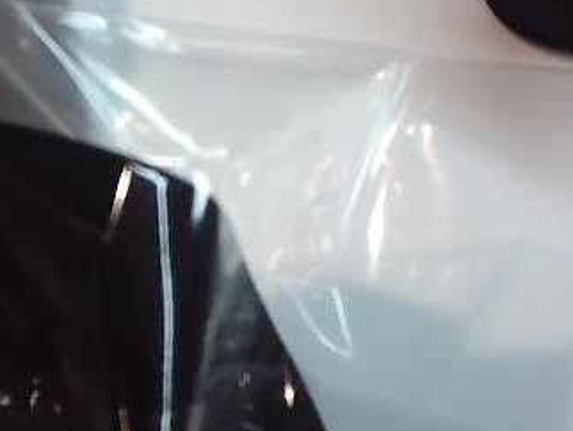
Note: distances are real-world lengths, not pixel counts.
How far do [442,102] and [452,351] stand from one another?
0.084 m

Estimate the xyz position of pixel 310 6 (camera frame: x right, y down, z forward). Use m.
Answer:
(0.009, -0.078, 0.306)

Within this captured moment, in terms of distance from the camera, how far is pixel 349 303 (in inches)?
10.35

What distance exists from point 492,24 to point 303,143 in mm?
75

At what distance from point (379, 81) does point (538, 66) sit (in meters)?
0.051

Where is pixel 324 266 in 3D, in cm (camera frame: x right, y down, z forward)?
(1.2, 1.7, 26.9)

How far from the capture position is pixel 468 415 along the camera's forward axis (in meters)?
0.243

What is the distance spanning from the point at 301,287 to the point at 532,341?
7.1 cm

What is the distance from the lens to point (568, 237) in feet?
0.837

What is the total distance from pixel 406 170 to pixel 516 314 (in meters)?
0.058

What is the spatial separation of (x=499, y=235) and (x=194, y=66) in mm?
128

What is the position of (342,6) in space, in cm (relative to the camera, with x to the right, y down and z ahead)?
(2.0, -7.7, 30.2)

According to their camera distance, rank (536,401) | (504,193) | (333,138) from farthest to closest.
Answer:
1. (333,138)
2. (504,193)
3. (536,401)

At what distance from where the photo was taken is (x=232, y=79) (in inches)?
11.90

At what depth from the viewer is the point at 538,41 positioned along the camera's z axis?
27.9 centimetres

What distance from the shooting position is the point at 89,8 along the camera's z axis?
33.1cm

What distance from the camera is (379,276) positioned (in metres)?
0.264

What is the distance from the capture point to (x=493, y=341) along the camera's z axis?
24.9cm

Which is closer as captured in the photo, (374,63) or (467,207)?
(467,207)

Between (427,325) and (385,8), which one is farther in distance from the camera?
(385,8)

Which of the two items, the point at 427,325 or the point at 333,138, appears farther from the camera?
the point at 333,138

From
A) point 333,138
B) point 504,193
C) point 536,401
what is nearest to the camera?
point 536,401

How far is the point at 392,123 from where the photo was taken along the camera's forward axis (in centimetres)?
28.1
